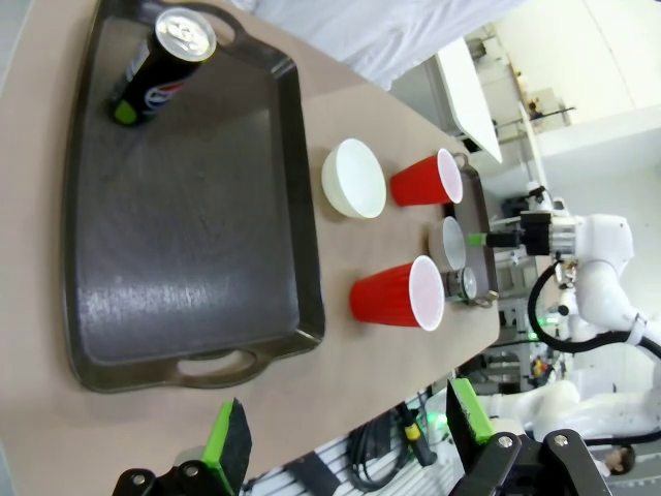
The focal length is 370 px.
**Planning a pinch grasp on the red cup at (405, 295): how wide is it, in inches? Spell it out.**
three inches

**Compute the real length of the red cup at (405, 295). (in inches) Spell it out.**
five inches

**How far does the white bowl at (352, 175) lie from the point of view of this shot, in inches? Spell it out.**
nineteen inches

